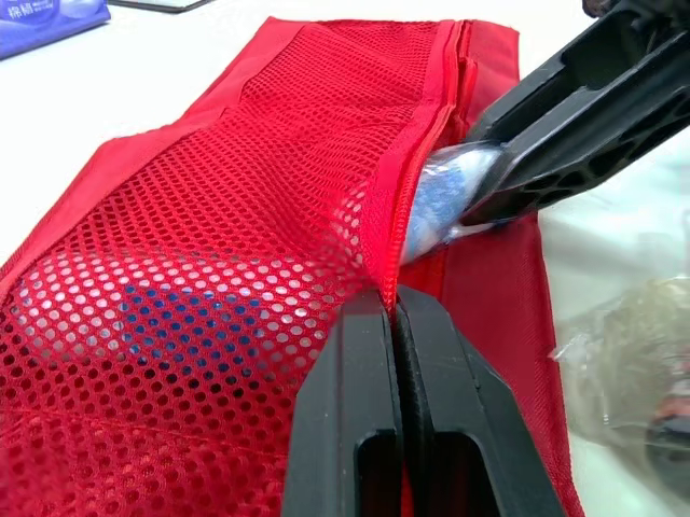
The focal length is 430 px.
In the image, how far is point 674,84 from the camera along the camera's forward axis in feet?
0.322

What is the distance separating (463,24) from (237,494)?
0.256 metres

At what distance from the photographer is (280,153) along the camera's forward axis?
0.520 feet

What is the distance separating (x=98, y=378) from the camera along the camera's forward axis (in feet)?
0.320

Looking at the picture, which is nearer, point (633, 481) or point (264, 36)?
point (633, 481)

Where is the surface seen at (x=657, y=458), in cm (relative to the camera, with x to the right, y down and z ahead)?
(6.9, 4.3, 9.3)

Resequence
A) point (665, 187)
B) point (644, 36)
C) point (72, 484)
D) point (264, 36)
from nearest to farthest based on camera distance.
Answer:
point (72, 484), point (644, 36), point (665, 187), point (264, 36)

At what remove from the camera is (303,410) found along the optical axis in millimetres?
61

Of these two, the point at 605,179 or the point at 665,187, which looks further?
the point at 665,187

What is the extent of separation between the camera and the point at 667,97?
9.8 centimetres

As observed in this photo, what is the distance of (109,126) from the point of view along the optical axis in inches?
8.10

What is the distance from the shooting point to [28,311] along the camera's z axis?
10.9 centimetres

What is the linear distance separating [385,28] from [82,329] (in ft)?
0.731

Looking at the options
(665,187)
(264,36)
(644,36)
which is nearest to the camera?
(644,36)

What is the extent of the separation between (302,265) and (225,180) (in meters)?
0.055

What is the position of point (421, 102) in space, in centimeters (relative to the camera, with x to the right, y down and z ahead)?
(3.4, -7.5, 19.6)

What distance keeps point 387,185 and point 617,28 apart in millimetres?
84

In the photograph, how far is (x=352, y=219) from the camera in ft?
0.374

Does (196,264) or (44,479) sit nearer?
(44,479)

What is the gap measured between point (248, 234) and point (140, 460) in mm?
63

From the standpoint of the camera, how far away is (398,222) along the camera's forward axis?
0.302 feet

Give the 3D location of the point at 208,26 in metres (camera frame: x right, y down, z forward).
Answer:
(-0.109, -0.185, 0.324)

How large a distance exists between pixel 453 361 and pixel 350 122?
0.139m
